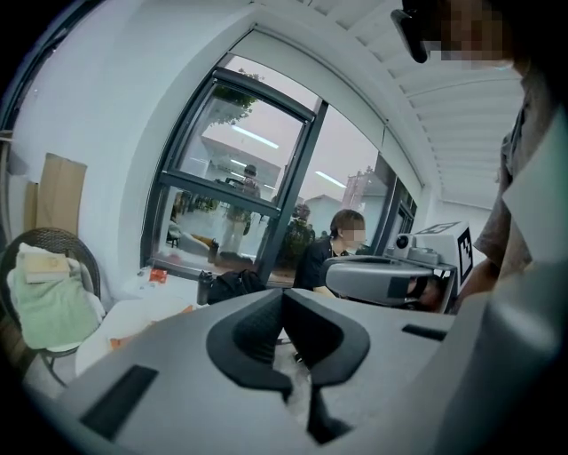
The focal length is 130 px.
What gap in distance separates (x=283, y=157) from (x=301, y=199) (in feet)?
1.213

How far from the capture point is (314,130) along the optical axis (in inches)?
37.27

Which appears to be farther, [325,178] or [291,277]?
[291,277]

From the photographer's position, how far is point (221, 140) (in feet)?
2.618

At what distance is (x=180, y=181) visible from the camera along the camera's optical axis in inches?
28.42

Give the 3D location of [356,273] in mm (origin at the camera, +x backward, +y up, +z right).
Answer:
(-100, -40, 61)

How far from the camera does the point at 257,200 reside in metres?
0.936

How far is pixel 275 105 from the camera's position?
83.0cm

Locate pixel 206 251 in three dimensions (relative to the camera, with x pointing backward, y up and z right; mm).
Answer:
(-1010, -224, -630)

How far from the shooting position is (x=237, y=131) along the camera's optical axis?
0.820 meters

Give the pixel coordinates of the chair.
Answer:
(59,313)

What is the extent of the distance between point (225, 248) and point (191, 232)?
307 mm

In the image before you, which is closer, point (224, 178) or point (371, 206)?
point (224, 178)

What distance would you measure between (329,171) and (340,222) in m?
0.540

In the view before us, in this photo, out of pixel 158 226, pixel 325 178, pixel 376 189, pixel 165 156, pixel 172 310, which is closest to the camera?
pixel 172 310

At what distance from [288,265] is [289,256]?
0.318 ft

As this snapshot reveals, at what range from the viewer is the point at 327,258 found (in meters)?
0.899

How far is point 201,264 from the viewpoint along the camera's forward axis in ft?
3.323
